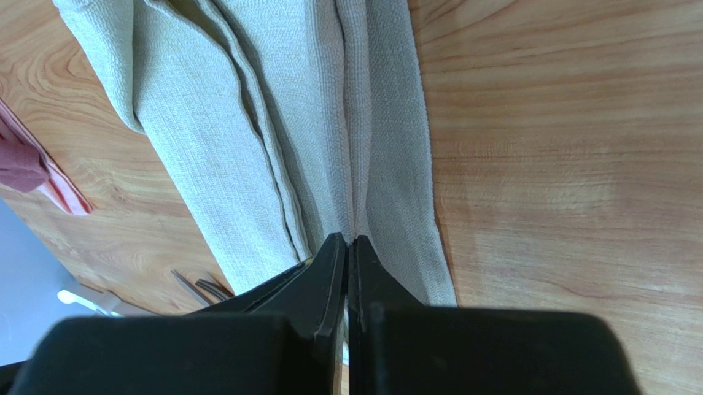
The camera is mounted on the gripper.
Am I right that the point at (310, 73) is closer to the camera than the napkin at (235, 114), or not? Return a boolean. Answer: true
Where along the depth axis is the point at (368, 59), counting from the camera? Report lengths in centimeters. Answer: approximately 12.8 cm
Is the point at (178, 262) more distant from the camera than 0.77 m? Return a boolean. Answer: false
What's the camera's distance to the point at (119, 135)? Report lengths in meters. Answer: approximately 0.264 m
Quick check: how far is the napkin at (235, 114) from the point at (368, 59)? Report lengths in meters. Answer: approximately 0.072 m
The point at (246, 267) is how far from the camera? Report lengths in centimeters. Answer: approximately 23.5 cm
